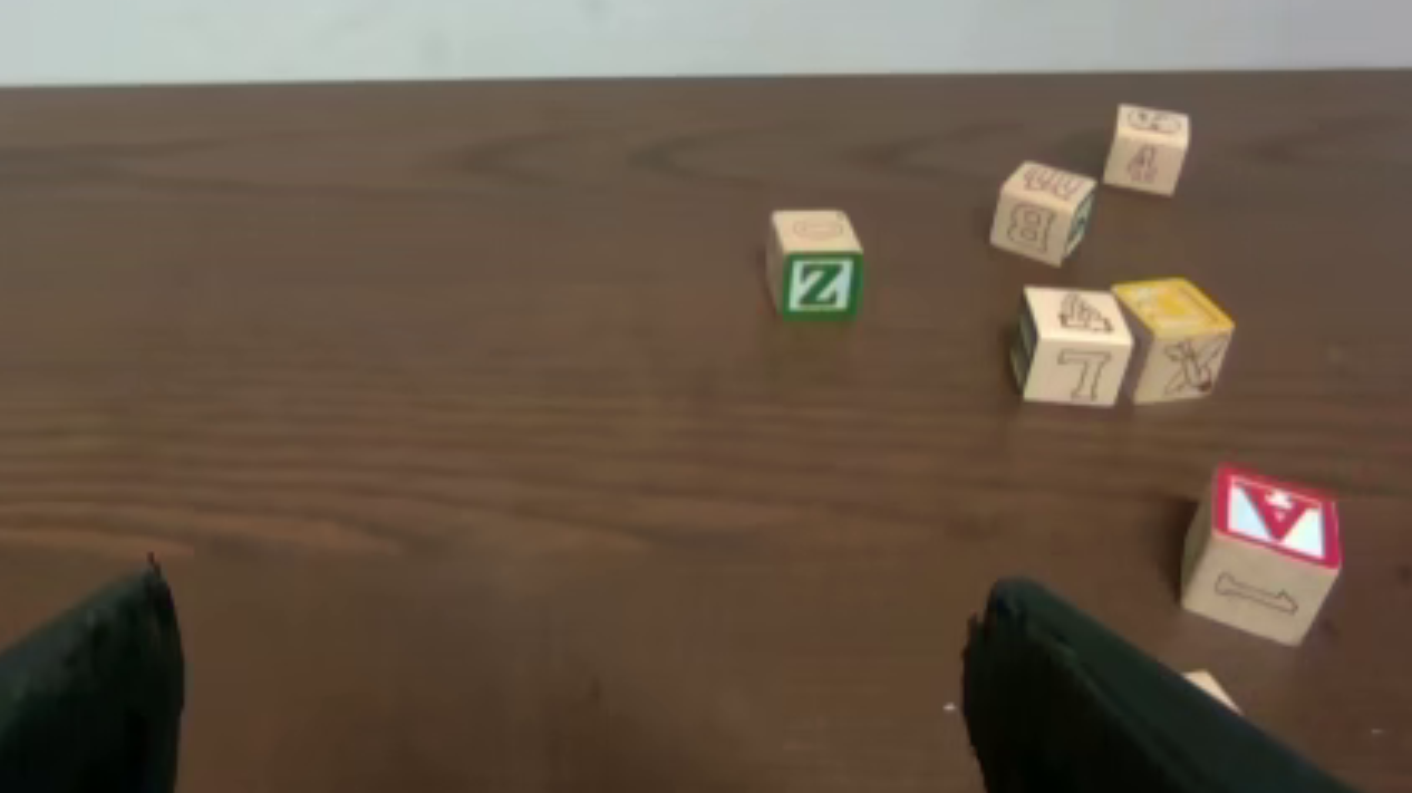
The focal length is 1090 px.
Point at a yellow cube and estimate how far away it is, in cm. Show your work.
Pixel: (1172, 342)
Endpoints: (1167, 280), (1189, 398)
Size in the image = √((1189 − 1167)² + (398 − 280)²) = 120 px
Real size ≈ 4.1 cm
Distance from the camera = focal length × real size ÷ size in the image = 1090 × 4.1 ÷ 120 = 37.2 cm
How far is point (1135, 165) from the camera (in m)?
0.489
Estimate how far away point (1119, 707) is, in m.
0.072
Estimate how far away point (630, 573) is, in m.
0.309
